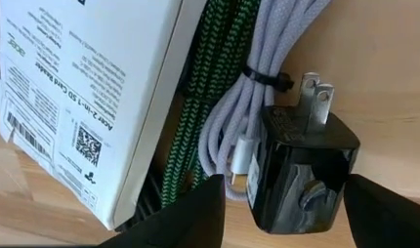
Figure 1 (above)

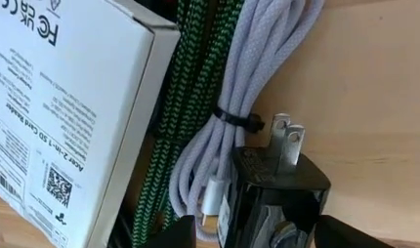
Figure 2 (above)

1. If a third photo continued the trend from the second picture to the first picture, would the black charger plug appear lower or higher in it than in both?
Higher.
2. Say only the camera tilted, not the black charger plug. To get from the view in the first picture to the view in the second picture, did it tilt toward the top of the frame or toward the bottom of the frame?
Toward the top of the frame.
